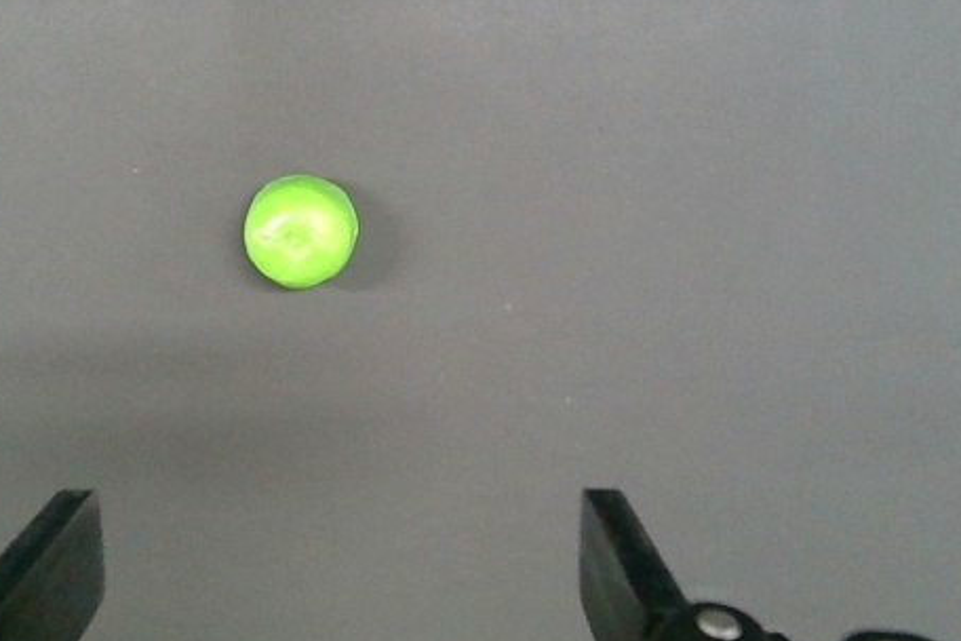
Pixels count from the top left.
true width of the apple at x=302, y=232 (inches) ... 3.0
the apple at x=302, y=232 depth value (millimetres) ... 540
